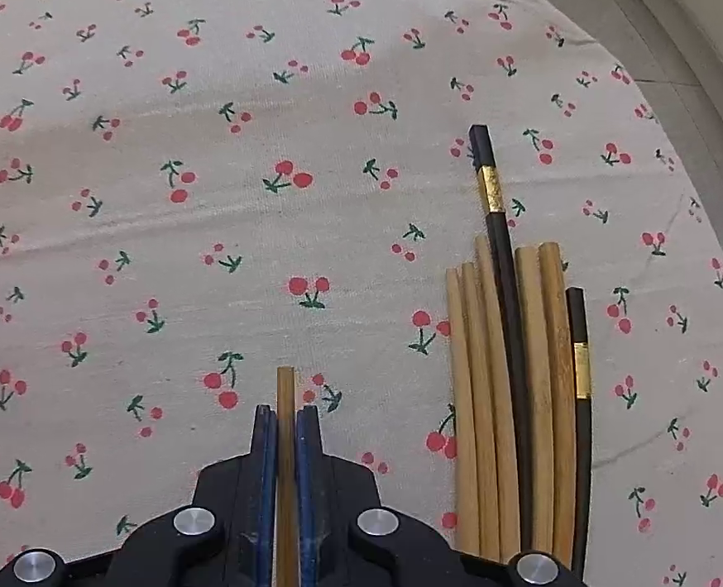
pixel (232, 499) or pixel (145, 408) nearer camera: pixel (232, 499)
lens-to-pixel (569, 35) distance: 235 mm
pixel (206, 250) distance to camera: 173 mm
